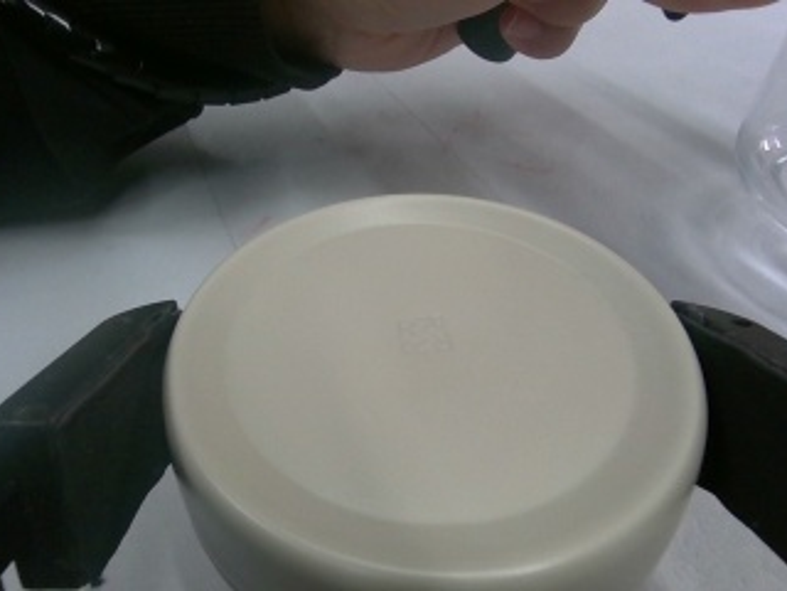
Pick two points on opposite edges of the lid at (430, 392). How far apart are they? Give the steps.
Physical span: about 7.2 cm
Edge pixels: (166, 392), (704, 392)
Span in the image = 704 - 166 = 538 px
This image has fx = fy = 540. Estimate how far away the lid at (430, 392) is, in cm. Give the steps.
Depth = focal length * physical span / span in the image = 540 * 7.2 / 538 = 7.2 cm
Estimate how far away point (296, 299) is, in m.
0.083
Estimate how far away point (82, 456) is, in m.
0.062
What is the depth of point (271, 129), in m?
0.235
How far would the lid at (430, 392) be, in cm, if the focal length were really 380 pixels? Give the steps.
Depth = focal length * physical span / span in the image = 380 * 7.2 / 538 = 5.1 cm
